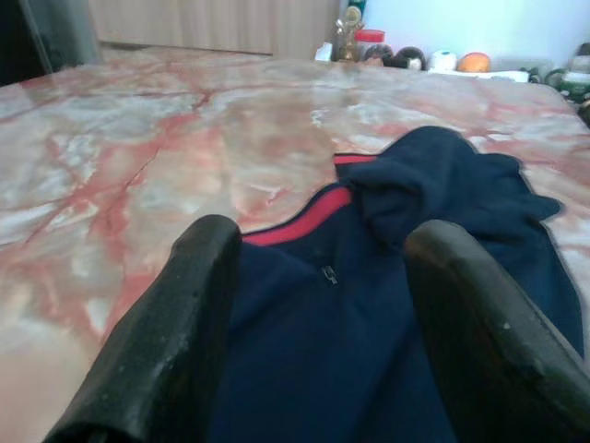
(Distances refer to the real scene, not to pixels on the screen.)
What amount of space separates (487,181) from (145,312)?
9.97 inches

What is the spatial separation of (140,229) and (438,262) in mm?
245

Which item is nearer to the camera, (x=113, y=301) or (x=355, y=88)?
(x=113, y=301)

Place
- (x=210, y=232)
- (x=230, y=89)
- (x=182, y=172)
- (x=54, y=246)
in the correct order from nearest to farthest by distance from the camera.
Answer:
(x=210, y=232), (x=54, y=246), (x=182, y=172), (x=230, y=89)

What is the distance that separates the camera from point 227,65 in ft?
2.35

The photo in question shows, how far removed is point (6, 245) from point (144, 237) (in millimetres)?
94

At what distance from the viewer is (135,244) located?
26.3 cm

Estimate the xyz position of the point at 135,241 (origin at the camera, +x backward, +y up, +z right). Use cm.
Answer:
(-26.6, -1.0, -11.8)

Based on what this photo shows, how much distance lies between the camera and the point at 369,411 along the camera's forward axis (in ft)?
0.48

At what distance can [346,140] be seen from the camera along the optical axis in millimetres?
421

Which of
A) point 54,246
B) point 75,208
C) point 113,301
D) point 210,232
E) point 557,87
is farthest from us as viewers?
point 557,87

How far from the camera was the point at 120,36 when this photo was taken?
0.96 meters

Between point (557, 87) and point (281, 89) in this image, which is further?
point (557, 87)

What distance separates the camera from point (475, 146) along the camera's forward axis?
42.1 cm

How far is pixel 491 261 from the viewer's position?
7.7 centimetres

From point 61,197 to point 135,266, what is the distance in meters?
0.13

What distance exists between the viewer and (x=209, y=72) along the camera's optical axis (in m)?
0.67

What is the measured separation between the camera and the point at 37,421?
164 mm

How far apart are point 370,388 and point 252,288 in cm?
7.6

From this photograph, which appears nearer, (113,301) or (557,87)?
(113,301)

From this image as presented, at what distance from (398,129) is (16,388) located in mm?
422

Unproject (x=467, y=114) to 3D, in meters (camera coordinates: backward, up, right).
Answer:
(-0.506, 0.151, 0.227)

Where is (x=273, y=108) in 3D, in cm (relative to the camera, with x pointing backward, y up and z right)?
(-50.6, 16.0, -3.6)
